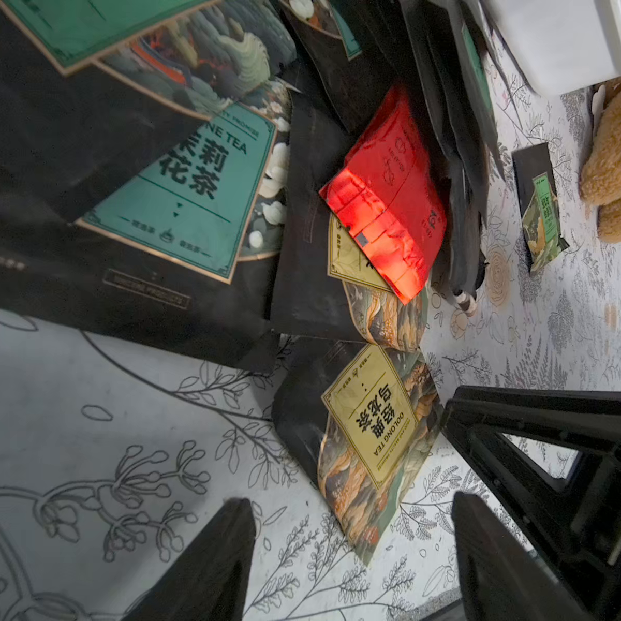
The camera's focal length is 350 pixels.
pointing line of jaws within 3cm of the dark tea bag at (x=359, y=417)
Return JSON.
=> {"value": true}
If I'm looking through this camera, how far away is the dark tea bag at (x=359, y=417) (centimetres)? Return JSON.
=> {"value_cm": 14.3}
